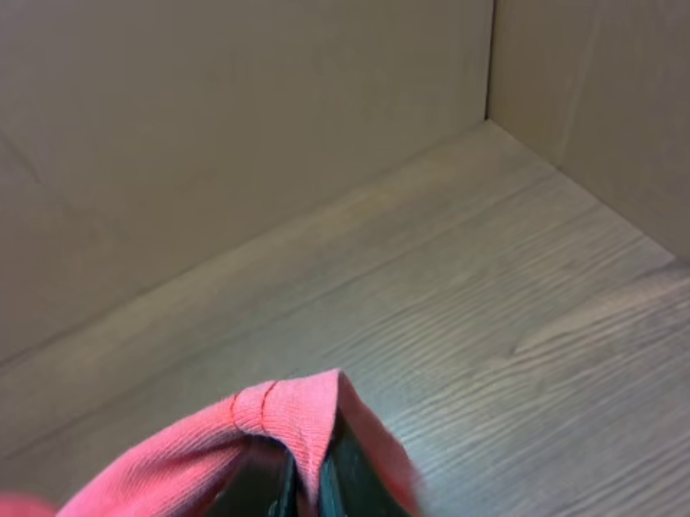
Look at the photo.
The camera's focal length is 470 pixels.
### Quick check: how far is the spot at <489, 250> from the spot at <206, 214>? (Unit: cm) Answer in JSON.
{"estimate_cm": 42.0}

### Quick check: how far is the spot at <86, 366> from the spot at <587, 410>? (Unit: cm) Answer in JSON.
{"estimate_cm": 67.9}

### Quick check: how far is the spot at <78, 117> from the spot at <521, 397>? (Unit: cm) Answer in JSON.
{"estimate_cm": 60.6}

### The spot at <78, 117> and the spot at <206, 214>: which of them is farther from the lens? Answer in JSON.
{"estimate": "spot at <206, 214>"}

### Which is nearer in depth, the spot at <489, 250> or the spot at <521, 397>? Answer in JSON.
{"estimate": "spot at <521, 397>"}

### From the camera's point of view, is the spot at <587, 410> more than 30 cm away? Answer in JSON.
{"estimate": true}

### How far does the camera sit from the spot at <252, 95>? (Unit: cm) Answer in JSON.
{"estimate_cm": 59.6}

